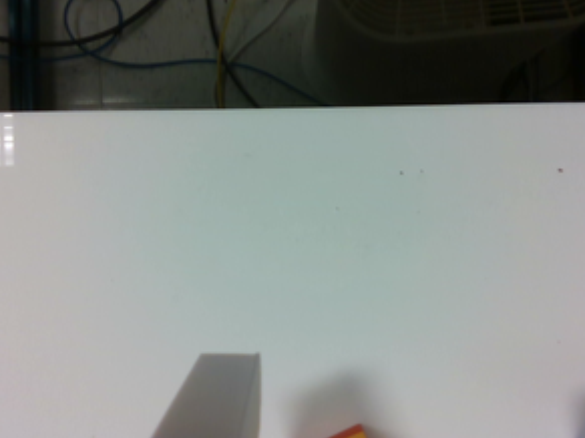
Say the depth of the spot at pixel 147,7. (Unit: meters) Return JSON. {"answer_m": 1.2}
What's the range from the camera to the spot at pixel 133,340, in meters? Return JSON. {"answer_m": 0.3}
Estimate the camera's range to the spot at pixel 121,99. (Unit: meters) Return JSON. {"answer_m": 1.2}
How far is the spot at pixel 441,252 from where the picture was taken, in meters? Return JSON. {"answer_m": 0.3}
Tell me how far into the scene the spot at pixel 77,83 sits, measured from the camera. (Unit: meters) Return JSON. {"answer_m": 1.2}
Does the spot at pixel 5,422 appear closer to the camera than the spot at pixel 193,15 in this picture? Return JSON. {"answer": true}
